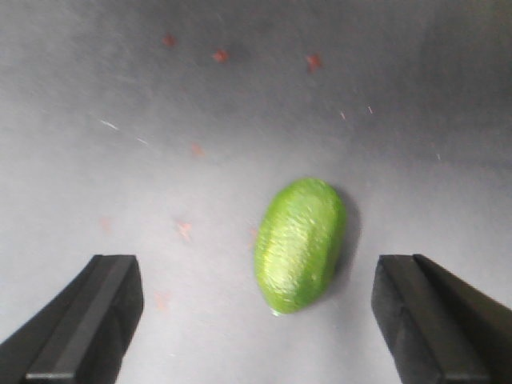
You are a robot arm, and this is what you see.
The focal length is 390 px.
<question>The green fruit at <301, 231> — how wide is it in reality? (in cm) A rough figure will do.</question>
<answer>5 centimeters.</answer>
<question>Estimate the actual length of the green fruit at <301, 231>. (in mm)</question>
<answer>82 millimeters.</answer>
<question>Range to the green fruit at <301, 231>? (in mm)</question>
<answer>223 millimeters.</answer>
